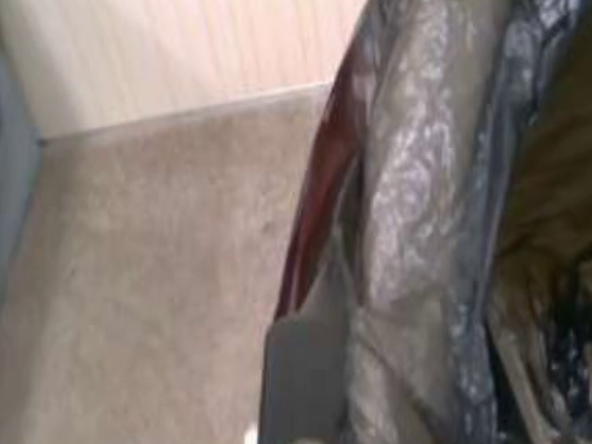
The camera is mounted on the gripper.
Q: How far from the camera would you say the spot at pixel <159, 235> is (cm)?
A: Roughly 81.3 centimetres.
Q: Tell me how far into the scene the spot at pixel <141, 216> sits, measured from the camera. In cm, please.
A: Roughly 83.8 centimetres.
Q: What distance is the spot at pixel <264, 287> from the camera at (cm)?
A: Roughly 74.7 centimetres.
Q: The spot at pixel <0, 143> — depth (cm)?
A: Roughly 78.5 centimetres.
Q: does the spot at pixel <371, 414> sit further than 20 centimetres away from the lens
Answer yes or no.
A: No.
